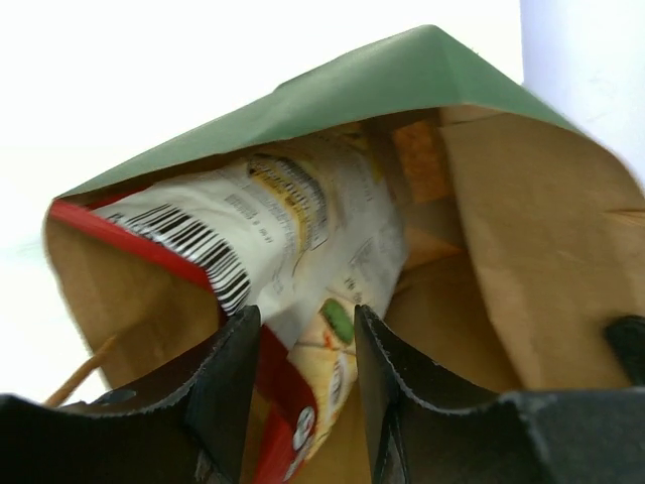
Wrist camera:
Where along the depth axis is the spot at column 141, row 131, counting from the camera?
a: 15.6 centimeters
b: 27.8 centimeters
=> b
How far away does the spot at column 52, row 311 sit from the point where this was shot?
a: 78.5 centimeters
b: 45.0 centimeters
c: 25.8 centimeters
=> c
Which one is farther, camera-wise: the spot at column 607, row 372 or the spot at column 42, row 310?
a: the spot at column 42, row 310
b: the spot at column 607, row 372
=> a
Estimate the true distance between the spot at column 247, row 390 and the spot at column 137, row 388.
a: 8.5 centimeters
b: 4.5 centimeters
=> b
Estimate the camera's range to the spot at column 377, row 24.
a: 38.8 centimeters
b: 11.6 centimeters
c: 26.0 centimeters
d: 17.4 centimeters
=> a
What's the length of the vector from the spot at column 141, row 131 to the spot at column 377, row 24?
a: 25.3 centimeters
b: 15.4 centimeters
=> a
